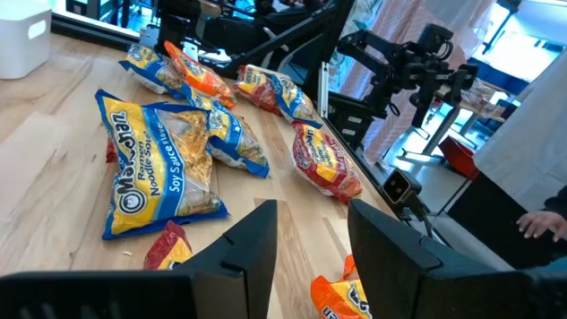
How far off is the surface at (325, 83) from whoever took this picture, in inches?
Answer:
30.2 in.
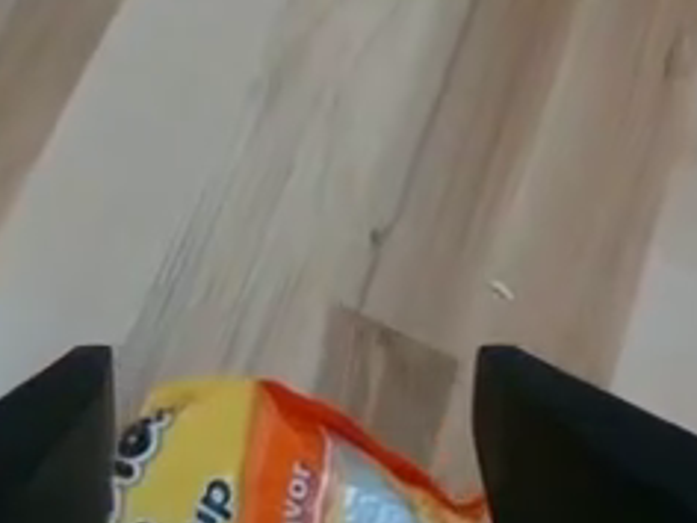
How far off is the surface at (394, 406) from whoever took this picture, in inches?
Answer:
10.5 in.
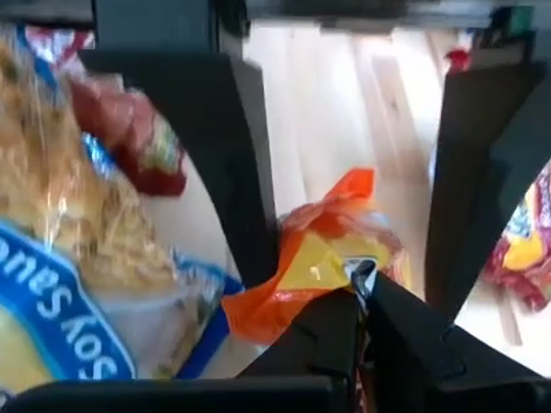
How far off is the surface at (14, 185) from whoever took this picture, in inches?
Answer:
5.1 in.
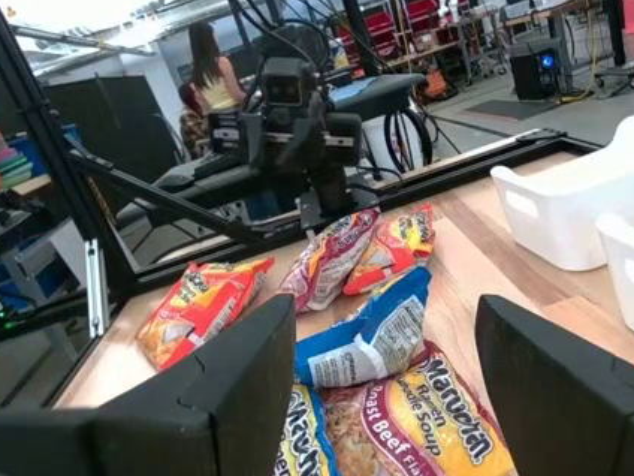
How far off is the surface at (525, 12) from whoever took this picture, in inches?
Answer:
186.9 in.
